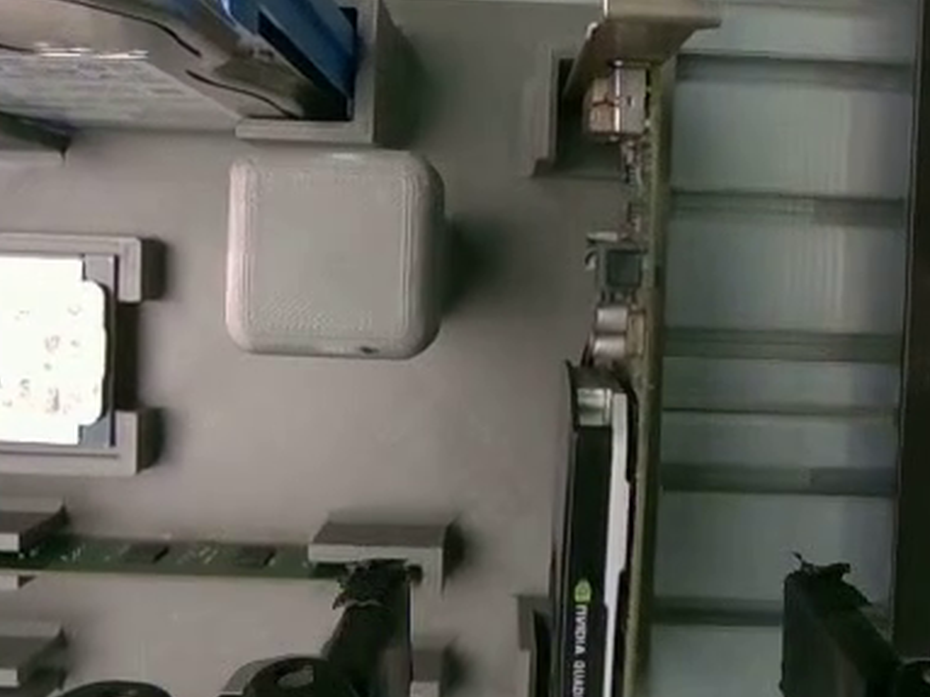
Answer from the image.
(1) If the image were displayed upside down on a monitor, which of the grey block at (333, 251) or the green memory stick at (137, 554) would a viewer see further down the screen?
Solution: the grey block
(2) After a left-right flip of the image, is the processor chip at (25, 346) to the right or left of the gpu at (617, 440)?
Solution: right
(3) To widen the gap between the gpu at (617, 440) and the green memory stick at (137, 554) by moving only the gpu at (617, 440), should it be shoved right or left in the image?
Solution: right
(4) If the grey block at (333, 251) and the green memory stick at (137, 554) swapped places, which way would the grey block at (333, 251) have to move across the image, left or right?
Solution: left
